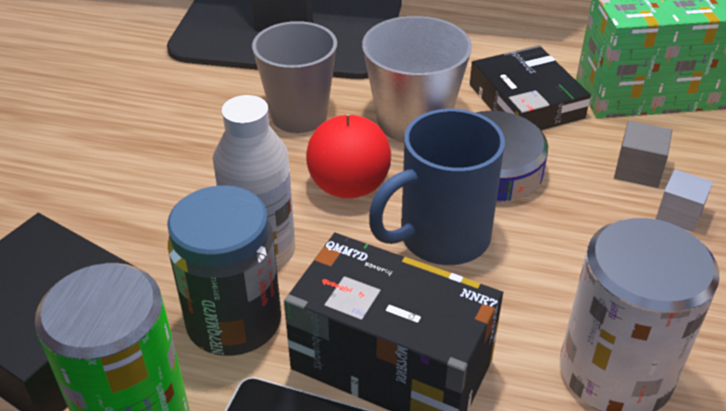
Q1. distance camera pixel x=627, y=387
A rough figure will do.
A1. 20 inches.

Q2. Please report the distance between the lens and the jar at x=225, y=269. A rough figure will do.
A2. 20 inches.

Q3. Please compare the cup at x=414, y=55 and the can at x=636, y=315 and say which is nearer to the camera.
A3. The can.

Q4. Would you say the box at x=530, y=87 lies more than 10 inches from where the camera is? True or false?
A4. True.

